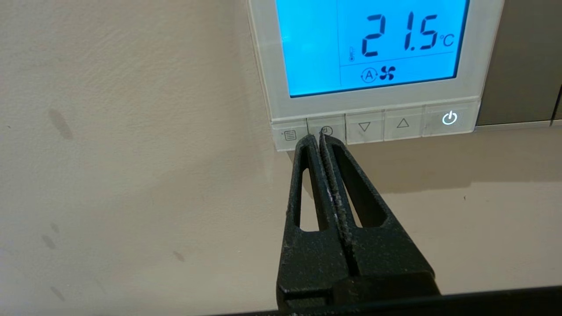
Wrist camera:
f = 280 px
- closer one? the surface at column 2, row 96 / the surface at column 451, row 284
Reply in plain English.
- The surface at column 2, row 96, by the look of it.
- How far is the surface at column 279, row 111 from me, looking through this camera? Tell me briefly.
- Maybe 114 millimetres.
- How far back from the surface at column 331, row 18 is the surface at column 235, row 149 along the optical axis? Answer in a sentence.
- Depth difference is 47 millimetres.
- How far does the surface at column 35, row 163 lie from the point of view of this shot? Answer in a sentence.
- The camera is 154 millimetres from the surface at column 35, row 163.
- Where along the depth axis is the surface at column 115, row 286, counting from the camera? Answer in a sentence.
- The surface at column 115, row 286 sits about 212 millimetres away.
